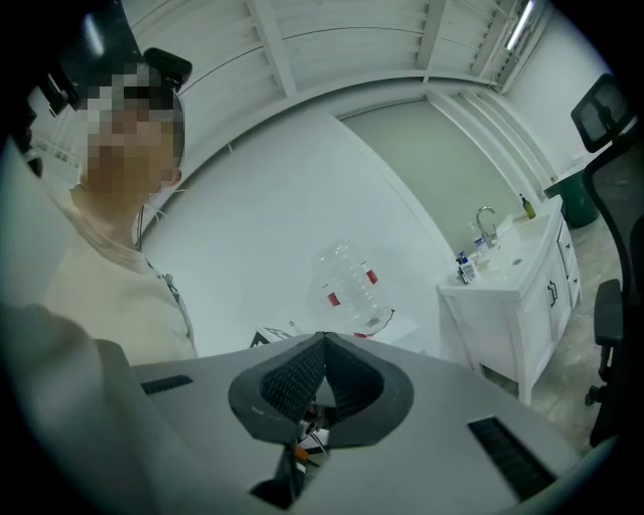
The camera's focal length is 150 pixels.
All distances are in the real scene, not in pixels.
Measure pixel x=430, y=233 to pixel x=209, y=184, straight line. Reply in plain English.
=> The direct distance between pixel x=430, y=233 and pixel x=209, y=184 works out to 183.0 cm.
Pixel x=262, y=201 is how far from the camera? Reply in plain English.
=> The photo places pixel x=262, y=201 at a depth of 101.7 cm.
For this image, determine the depth of pixel x=410, y=194. Reply in plain English.
=> From where the picture was taken, pixel x=410, y=194 is about 90.1 cm away.
Find the distance between pixel x=432, y=303 and the camera. Reply in plain English.
=> The camera is separated from pixel x=432, y=303 by 78.9 cm.
At what distance from the camera does pixel x=208, y=231 appear? Reply in plain English.
=> From where the picture was taken, pixel x=208, y=231 is about 104.5 cm away.
between pixel x=430, y=233 and pixel x=209, y=184 which is further from camera
Reply in plain English.
=> Given pixel x=430, y=233 and pixel x=209, y=184, the farther one from the lens is pixel x=209, y=184.
